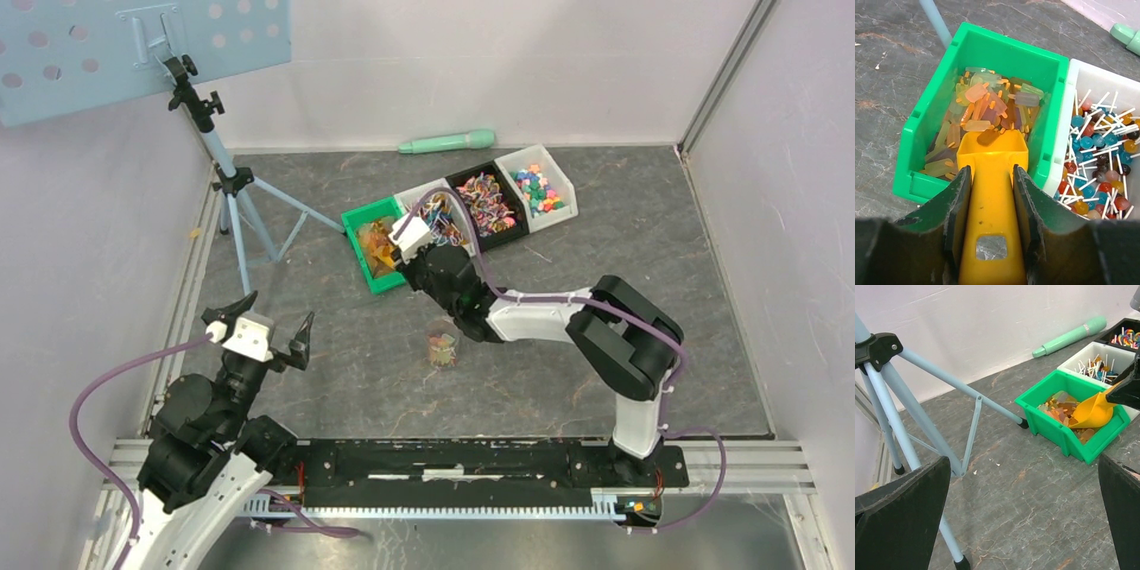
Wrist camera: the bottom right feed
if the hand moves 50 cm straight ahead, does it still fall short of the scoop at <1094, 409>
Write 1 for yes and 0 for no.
0

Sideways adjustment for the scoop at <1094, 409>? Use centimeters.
right by 11

